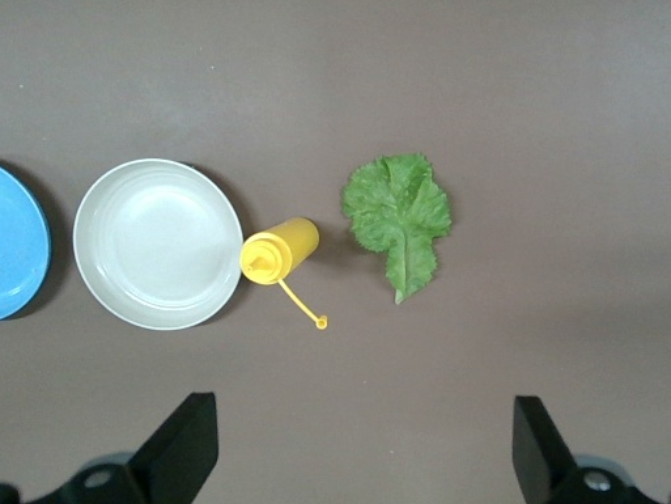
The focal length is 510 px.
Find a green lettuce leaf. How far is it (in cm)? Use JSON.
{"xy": [396, 219], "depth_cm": 56.7}
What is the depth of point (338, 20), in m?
0.559
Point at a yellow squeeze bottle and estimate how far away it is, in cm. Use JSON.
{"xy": [277, 253], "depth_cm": 44.5}
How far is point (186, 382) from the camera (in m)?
0.623
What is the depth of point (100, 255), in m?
0.589
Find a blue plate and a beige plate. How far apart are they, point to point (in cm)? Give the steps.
Blue plate: pixel (4, 241), depth: about 58.8 cm
Beige plate: pixel (157, 244), depth: about 59.4 cm
Offset in the image plane: about 17.8 cm
Depth offset = 59.4 - 58.8 = 0.6 cm
Straight-line distance = sqrt(offset in the image plane^2 + depth offset^2) = sqrt(17.8^2 + 0.6^2) = 17.8 cm
